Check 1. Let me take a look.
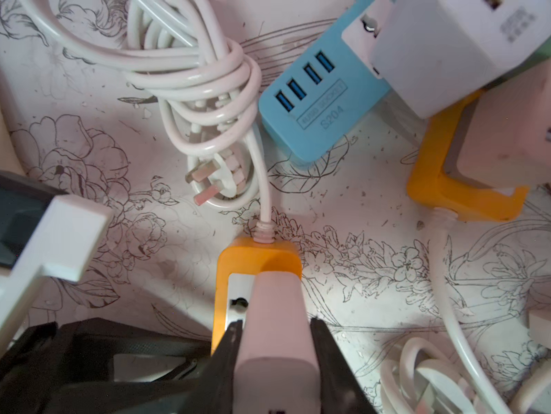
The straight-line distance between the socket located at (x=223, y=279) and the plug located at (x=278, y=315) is 4.9 cm.
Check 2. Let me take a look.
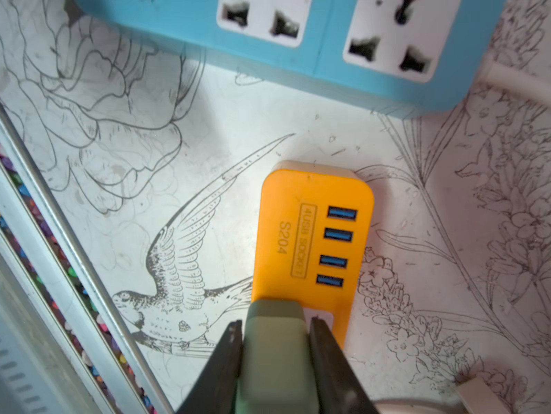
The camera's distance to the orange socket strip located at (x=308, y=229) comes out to 10.8 cm.
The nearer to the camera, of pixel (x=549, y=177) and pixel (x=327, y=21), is pixel (x=327, y=21).
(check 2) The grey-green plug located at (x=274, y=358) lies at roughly 7.9 cm from the camera.
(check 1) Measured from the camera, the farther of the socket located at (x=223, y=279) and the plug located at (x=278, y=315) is the socket.
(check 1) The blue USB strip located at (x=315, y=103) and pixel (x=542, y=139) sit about 9.5 cm from each other.
